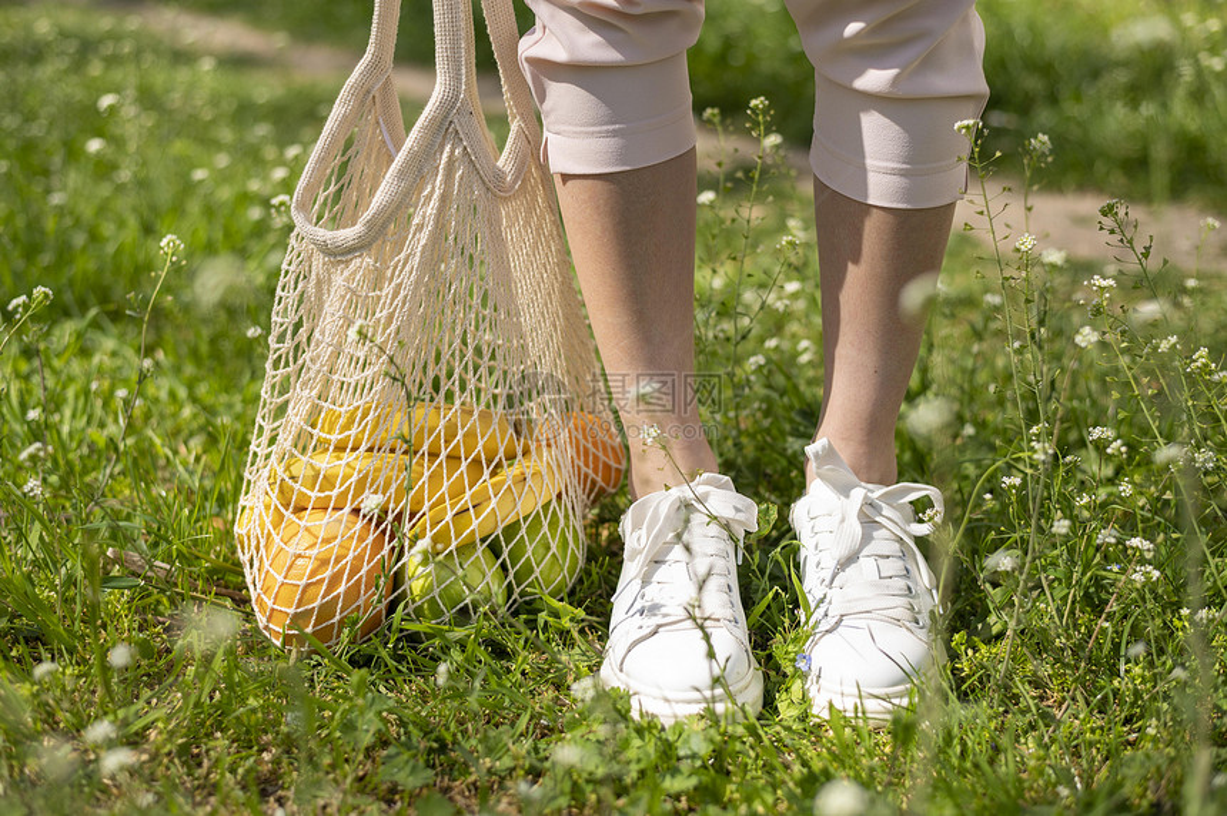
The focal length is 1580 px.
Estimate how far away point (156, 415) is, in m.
1.353
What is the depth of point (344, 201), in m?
1.111
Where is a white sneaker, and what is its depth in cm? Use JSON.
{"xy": [862, 591], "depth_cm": 102.4}
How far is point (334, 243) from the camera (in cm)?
103.3
